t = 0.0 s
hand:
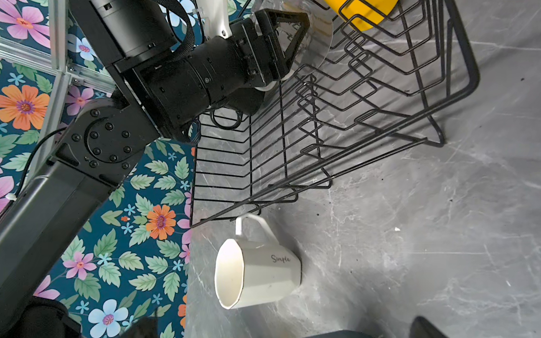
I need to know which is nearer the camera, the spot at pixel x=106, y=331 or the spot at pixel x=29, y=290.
The spot at pixel x=29, y=290, by the look of it.
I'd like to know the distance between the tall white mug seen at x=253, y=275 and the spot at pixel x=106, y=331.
About 61.2 cm.
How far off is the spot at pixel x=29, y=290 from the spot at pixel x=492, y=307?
41.4 cm or so.
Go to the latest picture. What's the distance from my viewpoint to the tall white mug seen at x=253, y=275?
31.8 cm.
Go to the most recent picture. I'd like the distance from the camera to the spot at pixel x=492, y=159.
Close to 22.4 cm.
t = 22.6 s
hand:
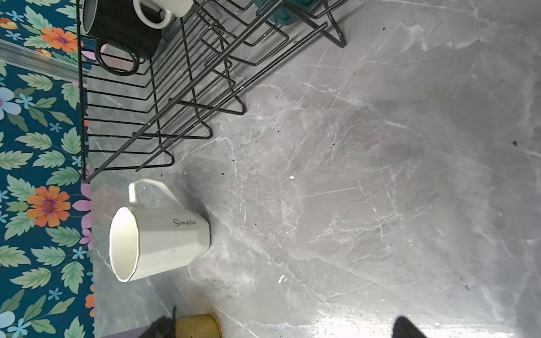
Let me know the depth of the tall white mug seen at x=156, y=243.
Looks like 30.8 cm.
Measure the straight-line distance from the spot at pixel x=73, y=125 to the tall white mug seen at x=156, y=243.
roughly 71.2 cm
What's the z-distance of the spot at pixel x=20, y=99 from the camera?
The spot at pixel x=20, y=99 sits about 73.4 cm away.
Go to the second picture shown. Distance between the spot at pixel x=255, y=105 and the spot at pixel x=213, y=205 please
15.2 cm
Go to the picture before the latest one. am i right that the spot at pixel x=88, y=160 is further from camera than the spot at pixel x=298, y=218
No.
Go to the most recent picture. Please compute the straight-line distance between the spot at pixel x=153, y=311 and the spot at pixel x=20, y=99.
Somewhere around 67.5 cm.
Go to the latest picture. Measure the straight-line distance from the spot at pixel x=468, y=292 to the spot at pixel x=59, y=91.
Somewhere around 104.5 cm.
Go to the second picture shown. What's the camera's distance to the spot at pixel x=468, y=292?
Maybe 18.9 cm.
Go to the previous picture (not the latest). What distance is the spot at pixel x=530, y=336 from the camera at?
Approximately 18.2 cm.
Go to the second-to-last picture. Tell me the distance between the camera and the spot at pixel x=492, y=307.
Maybe 20.3 cm.
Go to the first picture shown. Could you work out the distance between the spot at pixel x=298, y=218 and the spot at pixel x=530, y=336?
Just about 27.7 cm.
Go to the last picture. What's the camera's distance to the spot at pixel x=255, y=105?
Depth: 34.9 cm.
